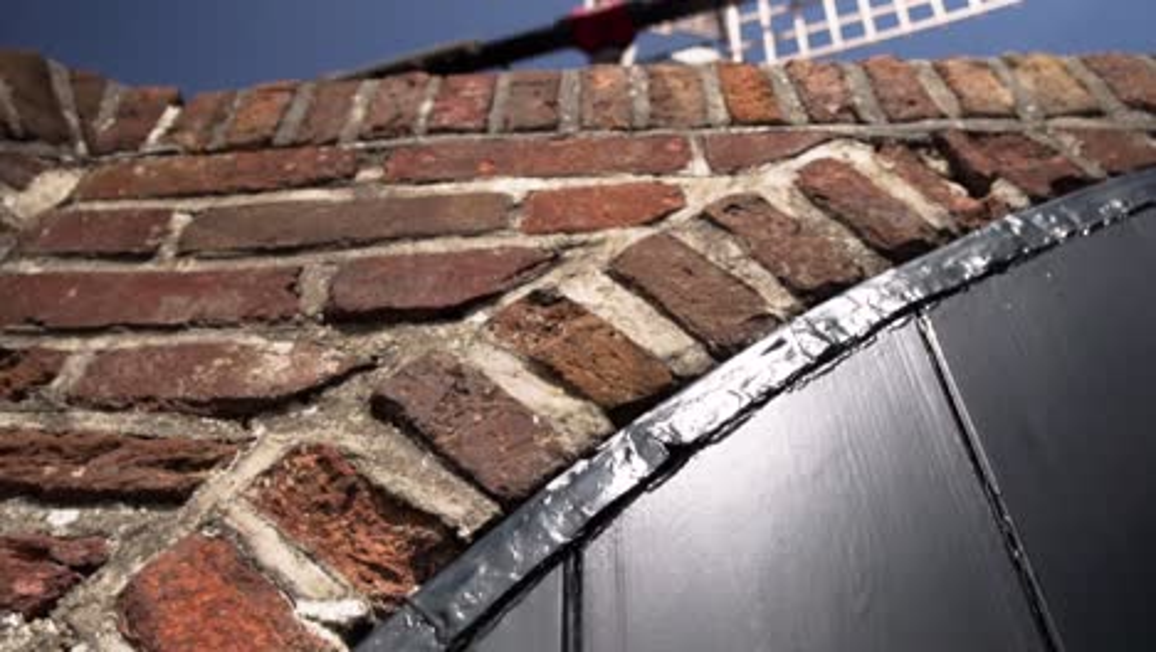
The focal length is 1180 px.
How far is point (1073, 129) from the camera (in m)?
0.812
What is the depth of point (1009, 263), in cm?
73.7
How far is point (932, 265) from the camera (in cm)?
72.8
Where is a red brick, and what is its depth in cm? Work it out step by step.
Pixel: (342, 223)
Opposite edges: (184, 233), (507, 211)
Apparent span = √((507 - 184)² + (233 - 211)²) = 324 px
Actual span ≈ 21.0 cm
Distance from the camera = focal length × actual span / apparent span = 1180 × 21.0 / 324 = 76.5 cm
